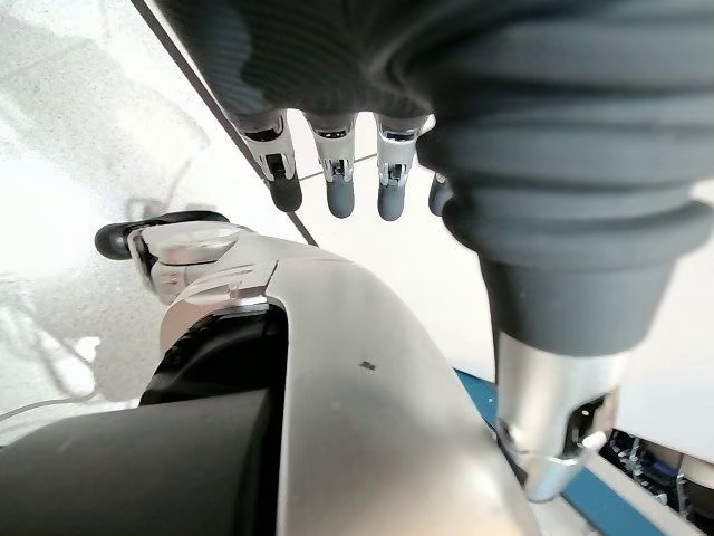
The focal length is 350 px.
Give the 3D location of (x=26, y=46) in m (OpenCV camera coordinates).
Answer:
(-0.461, -0.329, 0.464)

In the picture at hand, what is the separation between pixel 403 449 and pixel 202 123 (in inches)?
25.96

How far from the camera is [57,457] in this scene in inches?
2.66

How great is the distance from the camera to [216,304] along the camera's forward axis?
166mm

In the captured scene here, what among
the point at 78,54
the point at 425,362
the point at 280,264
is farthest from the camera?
the point at 78,54

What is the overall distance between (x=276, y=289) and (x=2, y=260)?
63.0cm

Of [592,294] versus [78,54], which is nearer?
[592,294]

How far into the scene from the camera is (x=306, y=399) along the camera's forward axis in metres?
0.086

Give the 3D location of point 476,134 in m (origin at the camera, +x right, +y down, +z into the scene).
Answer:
(0.016, -0.022, 0.051)

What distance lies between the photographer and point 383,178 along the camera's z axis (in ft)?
0.548

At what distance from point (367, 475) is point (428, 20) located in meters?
0.078

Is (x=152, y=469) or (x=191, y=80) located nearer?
(x=152, y=469)

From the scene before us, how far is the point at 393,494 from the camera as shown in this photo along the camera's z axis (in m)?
0.069

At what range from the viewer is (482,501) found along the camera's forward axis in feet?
0.234

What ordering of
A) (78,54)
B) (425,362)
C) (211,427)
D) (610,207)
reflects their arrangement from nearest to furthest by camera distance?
(610,207), (211,427), (425,362), (78,54)

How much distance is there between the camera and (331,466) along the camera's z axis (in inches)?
2.81

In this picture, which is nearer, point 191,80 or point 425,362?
point 425,362

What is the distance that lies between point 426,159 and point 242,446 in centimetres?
6.5

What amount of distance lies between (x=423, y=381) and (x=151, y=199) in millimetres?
643

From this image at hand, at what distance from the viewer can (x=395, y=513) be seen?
6.6 centimetres

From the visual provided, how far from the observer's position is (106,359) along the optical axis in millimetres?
640

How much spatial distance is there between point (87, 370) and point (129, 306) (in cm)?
14.0

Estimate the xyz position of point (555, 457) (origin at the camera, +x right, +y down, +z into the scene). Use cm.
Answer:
(4.2, 3.8, 7.8)
